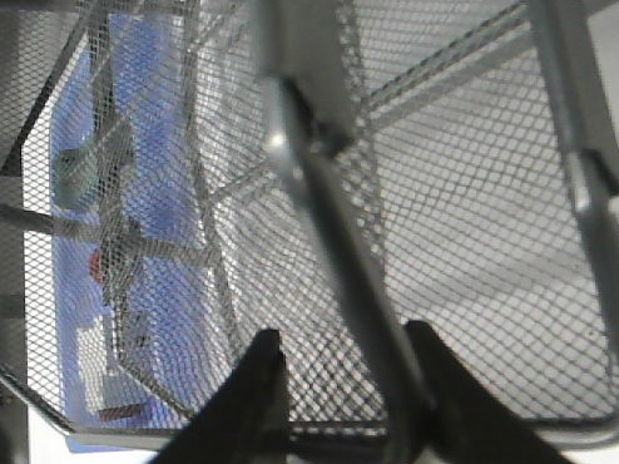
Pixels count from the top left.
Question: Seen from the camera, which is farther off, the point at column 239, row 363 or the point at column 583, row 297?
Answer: point at column 583, row 297

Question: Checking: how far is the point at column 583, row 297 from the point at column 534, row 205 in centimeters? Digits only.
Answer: 3.2

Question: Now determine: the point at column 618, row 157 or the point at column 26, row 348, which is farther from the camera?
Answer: point at column 26, row 348

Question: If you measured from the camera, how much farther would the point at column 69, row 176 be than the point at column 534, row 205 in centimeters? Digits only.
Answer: 10.7

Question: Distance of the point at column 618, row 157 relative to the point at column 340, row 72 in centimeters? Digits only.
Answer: 5.9

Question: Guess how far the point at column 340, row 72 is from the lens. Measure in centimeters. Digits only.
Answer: 7.0

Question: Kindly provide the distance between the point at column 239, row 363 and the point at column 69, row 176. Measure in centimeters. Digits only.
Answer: 22.8

